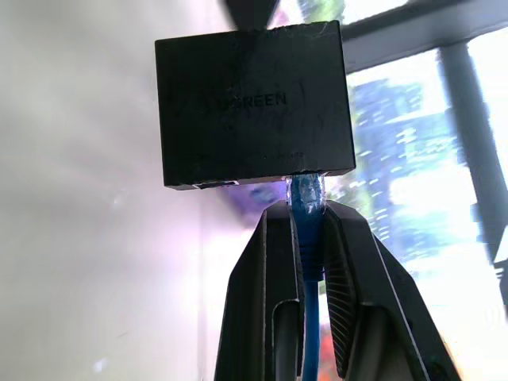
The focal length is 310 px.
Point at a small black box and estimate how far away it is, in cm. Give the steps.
Location: (255, 106)
Opposite edges: (160, 115), (347, 96)
Apparent span = sqrt((347 - 160)^2 + (115 - 96)^2) = 188 px
Physical span ≈ 5.3 cm
Depth = focal length * physical span / apparent span = 310 * 5.3 / 188 = 8.7 cm
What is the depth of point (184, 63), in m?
0.089
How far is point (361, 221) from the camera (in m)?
0.081
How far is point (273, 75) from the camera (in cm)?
8.9
